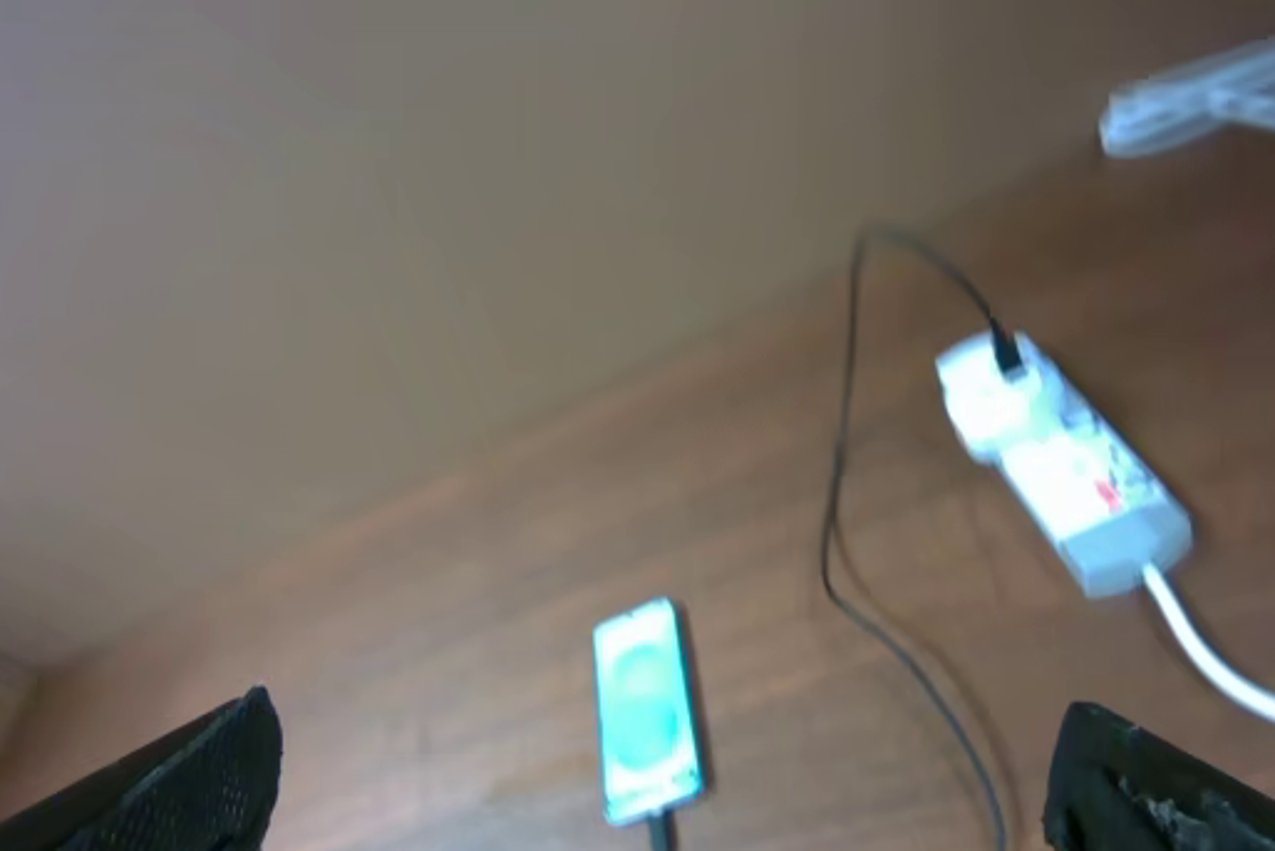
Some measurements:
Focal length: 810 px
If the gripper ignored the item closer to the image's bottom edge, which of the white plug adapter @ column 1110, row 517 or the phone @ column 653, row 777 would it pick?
the white plug adapter

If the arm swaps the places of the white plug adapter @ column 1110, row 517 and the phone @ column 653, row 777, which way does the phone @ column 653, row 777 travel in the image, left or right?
right

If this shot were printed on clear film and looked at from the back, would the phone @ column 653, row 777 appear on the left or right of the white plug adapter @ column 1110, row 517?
right

